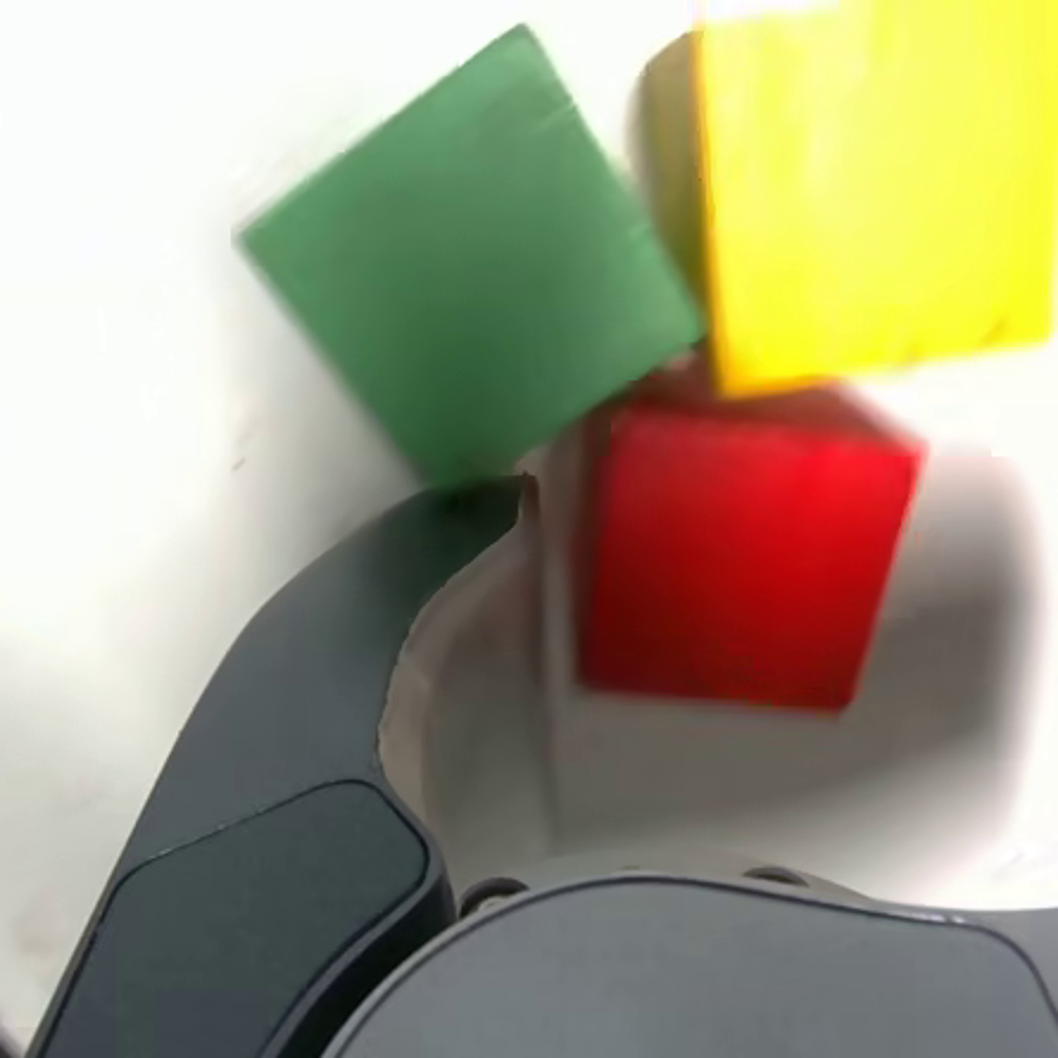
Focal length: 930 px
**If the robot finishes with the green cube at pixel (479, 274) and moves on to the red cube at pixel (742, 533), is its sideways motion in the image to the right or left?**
right

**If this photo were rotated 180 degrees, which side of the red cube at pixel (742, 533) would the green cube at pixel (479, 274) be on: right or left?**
right

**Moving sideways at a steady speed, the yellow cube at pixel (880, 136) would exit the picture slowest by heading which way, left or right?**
left

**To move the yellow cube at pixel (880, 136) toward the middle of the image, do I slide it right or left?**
left

